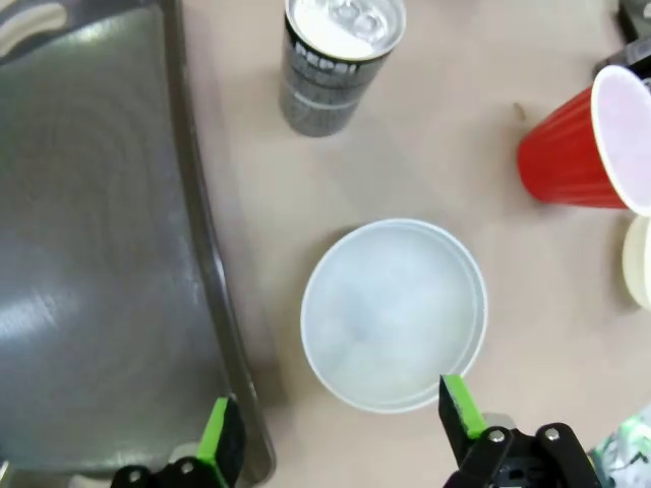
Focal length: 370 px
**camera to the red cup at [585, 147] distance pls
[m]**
That's 0.168 m.

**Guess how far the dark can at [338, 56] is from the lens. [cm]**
Maybe 13.8 cm.

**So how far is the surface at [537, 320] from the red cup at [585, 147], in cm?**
Estimated: 17.5 cm.

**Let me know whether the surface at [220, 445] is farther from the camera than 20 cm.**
no

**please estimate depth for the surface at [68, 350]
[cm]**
It's roughly 20.2 cm from the lens.

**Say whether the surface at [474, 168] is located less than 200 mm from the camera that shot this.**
no

